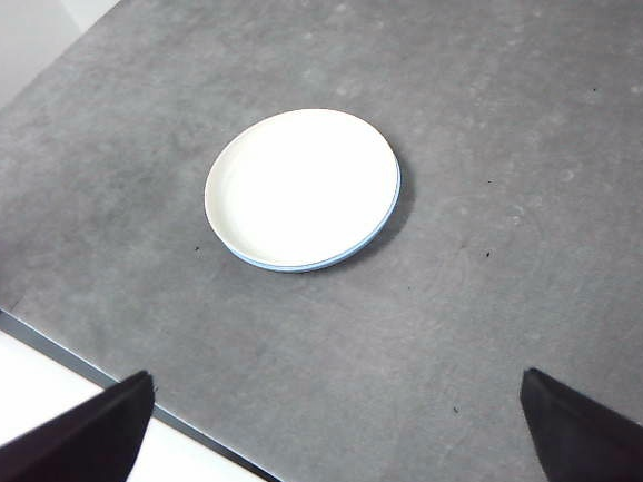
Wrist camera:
the white plate z-depth: 21.3 inches.
the white plate width across: 7.8 inches.
